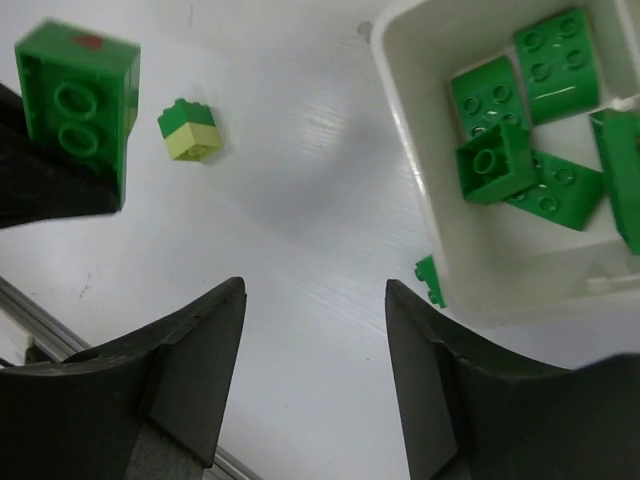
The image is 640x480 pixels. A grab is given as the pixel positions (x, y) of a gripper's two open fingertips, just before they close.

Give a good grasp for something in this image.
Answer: [[195, 168], [200, 96]]

